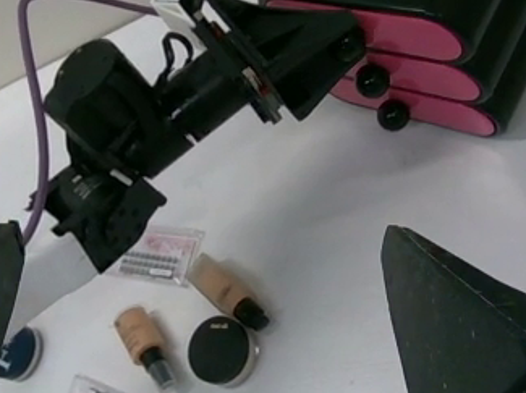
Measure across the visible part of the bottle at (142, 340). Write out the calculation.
Actual size ≈ 9.1 cm
Edges: (126, 311), (170, 387)
Size in pixels = √((170 − 126)² + (387 − 311)²) = 88 px
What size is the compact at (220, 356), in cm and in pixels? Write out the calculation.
Actual size ≈ 5.9 cm
Edges: (212, 382), (233, 319)
Size in pixels = √((233 − 212)² + (382 − 319)²) = 66 px
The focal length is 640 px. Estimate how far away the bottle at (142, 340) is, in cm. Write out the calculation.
Distance from the camera = focal length × actual size / size in pixels = 640 × 9.1 / 88 = 66.2 cm
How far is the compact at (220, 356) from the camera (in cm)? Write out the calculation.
Distance from the camera = focal length × actual size / size in pixels = 640 × 5.9 / 66 = 57.2 cm
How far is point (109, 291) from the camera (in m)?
0.72
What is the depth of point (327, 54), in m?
0.52
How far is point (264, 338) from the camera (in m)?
0.59
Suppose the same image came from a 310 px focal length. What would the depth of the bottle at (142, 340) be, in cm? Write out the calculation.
Distance from the camera = focal length × actual size / size in pixels = 310 × 9.1 / 88 = 32.1 cm
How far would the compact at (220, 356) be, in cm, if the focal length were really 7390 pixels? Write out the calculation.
Distance from the camera = focal length × actual size / size in pixels = 7390 × 5.9 / 66 = 660.6 cm
